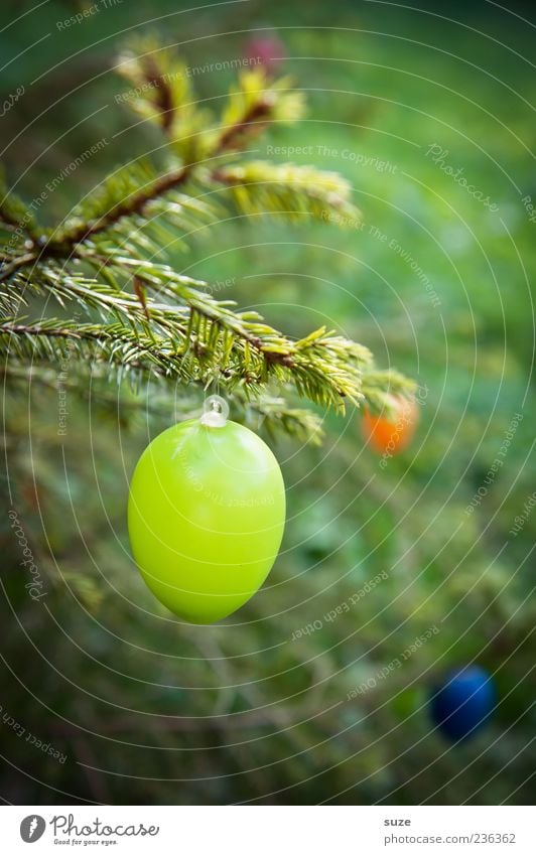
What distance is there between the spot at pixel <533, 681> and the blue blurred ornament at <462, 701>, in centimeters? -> 12.3 cm.
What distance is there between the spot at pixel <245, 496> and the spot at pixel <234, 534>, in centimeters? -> 1.5 cm.
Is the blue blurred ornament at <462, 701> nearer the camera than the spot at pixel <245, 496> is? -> No.
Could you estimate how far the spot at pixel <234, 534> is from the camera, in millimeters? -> 442 mm.
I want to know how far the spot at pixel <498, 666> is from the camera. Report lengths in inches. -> 30.1 in.
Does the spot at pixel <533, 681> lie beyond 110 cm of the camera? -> No.
